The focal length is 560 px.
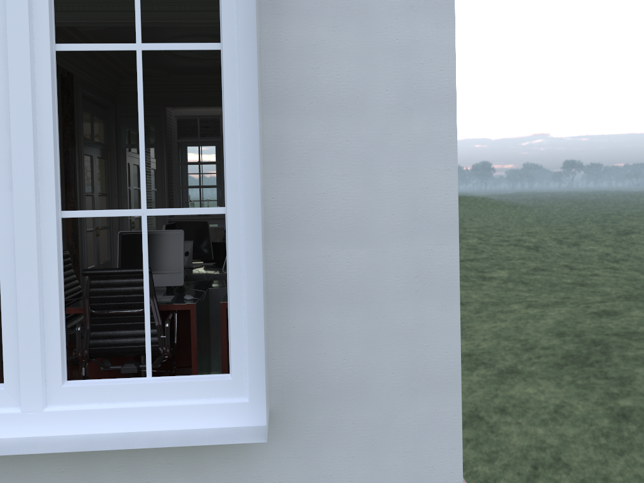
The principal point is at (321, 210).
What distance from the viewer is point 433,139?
2.01 m

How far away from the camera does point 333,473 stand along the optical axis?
2013mm

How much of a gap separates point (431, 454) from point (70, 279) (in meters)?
3.78

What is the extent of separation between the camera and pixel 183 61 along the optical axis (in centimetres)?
628

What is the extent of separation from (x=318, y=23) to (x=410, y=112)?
17.9 inches

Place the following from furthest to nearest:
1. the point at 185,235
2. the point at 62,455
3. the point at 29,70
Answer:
1. the point at 185,235
2. the point at 62,455
3. the point at 29,70

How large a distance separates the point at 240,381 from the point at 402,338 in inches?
23.4

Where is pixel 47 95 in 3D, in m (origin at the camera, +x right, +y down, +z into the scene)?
(-0.89, -0.37, 1.80)

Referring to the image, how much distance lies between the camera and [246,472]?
199 cm

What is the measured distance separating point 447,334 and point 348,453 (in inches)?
22.1

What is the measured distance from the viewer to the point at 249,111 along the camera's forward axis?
72.0 inches

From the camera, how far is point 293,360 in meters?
1.99

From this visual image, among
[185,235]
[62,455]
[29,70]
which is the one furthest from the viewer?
[185,235]

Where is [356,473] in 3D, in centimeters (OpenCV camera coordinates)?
(13, 95, 202)

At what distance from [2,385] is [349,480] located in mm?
1230

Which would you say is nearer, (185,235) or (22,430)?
(22,430)

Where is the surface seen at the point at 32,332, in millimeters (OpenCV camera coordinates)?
(-937, 395, 1801)

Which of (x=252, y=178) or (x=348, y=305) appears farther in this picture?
(x=348, y=305)

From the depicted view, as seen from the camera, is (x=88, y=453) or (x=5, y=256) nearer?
(x=5, y=256)

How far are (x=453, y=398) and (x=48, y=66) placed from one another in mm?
1802

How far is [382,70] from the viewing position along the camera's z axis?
1988 mm

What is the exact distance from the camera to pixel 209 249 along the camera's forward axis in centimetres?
575

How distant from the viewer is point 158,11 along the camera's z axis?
414cm
